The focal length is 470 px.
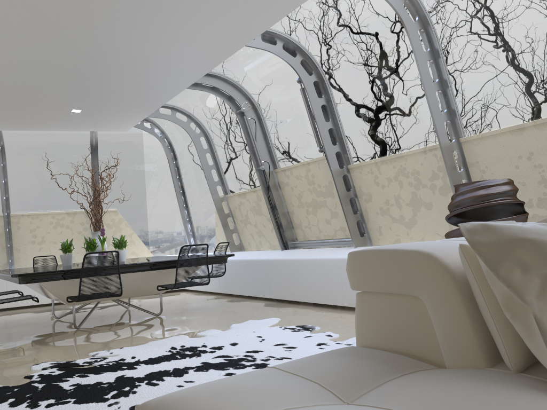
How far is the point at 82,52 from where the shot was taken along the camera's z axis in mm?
4703

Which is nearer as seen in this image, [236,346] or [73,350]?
[236,346]

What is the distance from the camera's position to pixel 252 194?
765 centimetres

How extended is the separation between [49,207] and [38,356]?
5.20 m

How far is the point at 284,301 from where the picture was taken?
6.77 m

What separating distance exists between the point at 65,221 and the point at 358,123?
614 centimetres

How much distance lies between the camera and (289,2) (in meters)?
4.03

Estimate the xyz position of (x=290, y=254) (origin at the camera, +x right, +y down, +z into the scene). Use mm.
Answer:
(243, 698, 6619)

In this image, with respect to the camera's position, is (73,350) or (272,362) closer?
(272,362)

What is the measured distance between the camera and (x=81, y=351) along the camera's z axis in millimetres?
4443

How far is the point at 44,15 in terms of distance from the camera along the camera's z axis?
3.94 meters

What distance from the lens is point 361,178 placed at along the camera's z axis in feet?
18.7

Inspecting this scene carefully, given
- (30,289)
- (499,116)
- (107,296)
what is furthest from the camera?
(30,289)

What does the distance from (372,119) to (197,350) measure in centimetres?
313

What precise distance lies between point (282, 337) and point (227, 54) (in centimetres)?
295

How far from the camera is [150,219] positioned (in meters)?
9.63

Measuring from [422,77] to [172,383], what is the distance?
11.0 ft

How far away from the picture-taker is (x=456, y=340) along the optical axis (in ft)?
5.02

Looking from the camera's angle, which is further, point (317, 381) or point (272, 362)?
point (272, 362)

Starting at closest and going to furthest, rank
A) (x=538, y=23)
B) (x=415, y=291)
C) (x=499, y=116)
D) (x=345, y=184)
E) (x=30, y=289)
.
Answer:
(x=415, y=291) → (x=538, y=23) → (x=499, y=116) → (x=345, y=184) → (x=30, y=289)

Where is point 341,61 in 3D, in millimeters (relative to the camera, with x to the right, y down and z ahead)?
(777, -1643, 5406)

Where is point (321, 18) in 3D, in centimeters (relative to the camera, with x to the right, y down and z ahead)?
(51, -198, 504)

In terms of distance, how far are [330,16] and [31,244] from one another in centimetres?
699
